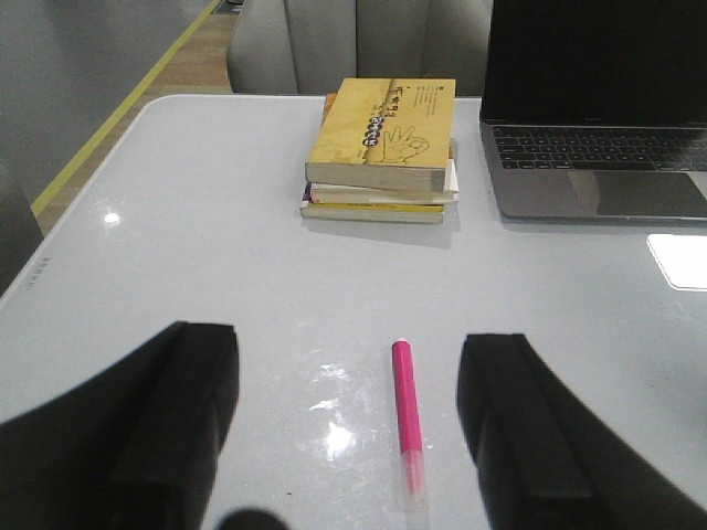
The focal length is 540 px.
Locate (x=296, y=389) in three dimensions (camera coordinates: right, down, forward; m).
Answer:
(-0.045, 0.116, 0.422)

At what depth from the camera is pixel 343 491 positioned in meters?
0.361

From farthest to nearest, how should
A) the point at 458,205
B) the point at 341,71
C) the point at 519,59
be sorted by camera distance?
the point at 341,71 → the point at 519,59 → the point at 458,205

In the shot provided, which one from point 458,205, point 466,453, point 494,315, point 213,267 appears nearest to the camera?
point 466,453

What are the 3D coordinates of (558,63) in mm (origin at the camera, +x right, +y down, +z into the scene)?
(257, -223, 688)

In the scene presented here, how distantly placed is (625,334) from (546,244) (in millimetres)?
122

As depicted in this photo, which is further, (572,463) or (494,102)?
(494,102)

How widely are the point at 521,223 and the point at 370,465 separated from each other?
0.314 m

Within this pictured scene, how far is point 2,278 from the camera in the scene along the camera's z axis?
0.676 meters

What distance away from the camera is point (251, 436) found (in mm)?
392

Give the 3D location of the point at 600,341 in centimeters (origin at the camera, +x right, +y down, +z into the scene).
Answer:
(20.5, 8.4, 45.4)

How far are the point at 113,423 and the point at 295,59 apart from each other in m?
1.025

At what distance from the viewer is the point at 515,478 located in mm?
74

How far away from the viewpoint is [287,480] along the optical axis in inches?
14.44

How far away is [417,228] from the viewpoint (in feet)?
1.883

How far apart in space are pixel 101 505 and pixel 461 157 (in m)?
0.651

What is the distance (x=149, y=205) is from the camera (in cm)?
61.1

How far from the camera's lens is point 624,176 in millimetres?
625

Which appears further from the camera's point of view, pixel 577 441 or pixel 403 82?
pixel 403 82

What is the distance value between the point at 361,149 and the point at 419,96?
0.138 meters

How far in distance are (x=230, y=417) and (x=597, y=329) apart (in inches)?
16.92

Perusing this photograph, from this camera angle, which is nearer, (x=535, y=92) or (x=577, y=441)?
(x=577, y=441)

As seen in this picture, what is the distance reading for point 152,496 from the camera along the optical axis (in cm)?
7.0
